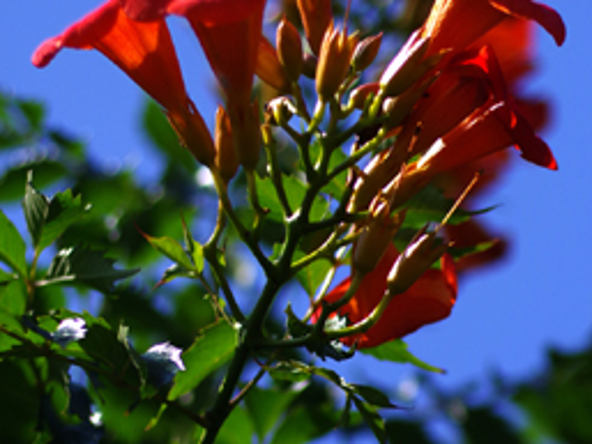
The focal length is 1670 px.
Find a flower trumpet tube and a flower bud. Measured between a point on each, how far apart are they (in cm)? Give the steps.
Flower trumpet tube: pixel (224, 19), depth ≈ 50.3 cm
Flower bud: pixel (226, 148), depth ≈ 54.5 cm
Offset across the image ≈ 3.2 cm
Depth offset = 54.5 - 50.3 = 4.2 cm
Total distance = √(offset across the image² + depth offset²) = √(3.2² + 4.2²) = 5.3 cm
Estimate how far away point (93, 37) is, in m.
0.536
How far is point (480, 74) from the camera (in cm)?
55.1
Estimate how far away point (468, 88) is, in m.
0.549
